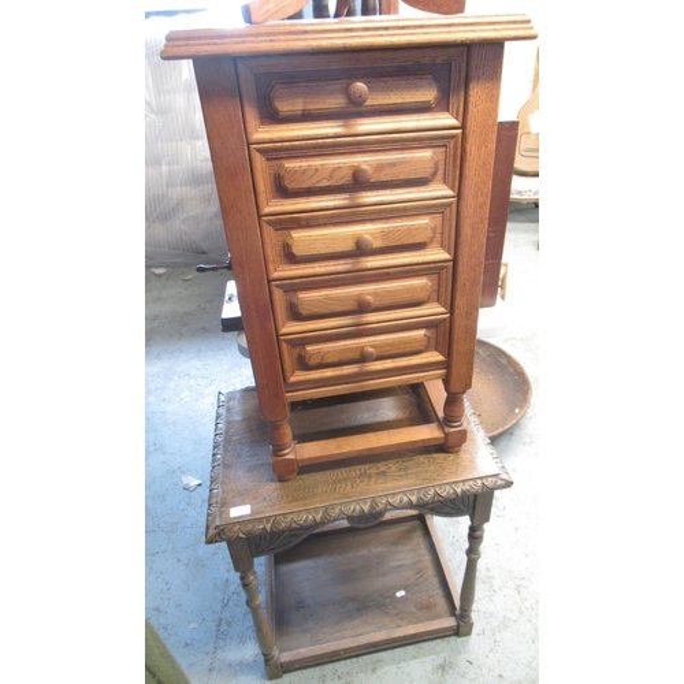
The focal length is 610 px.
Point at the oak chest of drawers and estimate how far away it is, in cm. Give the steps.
Position in the image: (354, 208)
Endpoints: (346, 19), (363, 454)
Size in pixels = √((363 - 346)² + (454 - 19)²) = 435 px
Physical size ≈ 55.9 cm
Distance from the camera = focal length · physical size / size in pixels = 610 · 55.9 / 435 = 78.4 cm
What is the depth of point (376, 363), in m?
0.907
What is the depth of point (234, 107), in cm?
72.3
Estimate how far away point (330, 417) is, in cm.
104.0
